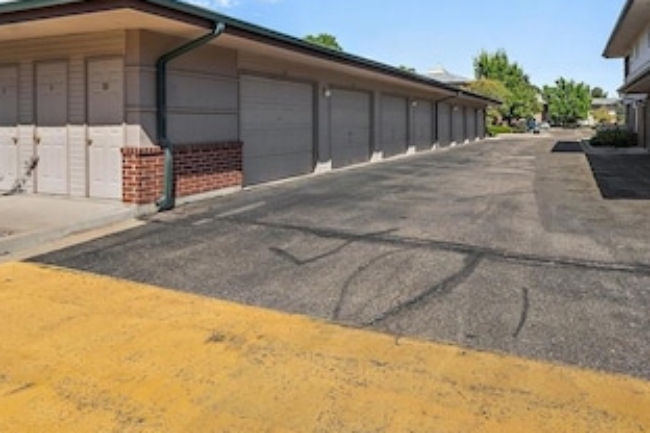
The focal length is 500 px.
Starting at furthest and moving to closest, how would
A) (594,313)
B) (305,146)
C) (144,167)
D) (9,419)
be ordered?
(305,146)
(144,167)
(594,313)
(9,419)

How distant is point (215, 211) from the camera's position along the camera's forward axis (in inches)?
339

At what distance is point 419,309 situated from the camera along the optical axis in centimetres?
436

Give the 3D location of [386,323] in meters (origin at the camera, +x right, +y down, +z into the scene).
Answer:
(0.53, 0.81, 4.14)

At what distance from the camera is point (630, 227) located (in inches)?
261

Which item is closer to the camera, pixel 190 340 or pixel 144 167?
pixel 190 340

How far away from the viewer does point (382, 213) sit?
8127mm

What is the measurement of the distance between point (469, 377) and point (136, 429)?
1.91m

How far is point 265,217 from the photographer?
804 centimetres

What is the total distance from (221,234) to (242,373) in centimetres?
378

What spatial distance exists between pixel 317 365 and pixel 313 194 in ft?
22.0

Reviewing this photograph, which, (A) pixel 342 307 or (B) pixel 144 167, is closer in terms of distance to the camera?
(A) pixel 342 307

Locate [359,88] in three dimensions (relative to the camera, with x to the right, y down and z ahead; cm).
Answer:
(122, -431, 1595)

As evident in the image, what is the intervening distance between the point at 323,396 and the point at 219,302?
186 centimetres

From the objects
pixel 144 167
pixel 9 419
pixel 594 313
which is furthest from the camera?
pixel 144 167

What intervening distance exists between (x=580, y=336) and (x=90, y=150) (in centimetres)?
839

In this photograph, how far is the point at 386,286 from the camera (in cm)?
492

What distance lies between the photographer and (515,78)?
56.7 meters

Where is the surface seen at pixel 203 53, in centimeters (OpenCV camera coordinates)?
(-222, -313, 933)

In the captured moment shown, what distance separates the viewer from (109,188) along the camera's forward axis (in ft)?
30.0

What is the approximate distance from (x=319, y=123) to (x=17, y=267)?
29.1 feet

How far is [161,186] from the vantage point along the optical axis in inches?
346

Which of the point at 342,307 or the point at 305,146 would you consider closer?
the point at 342,307
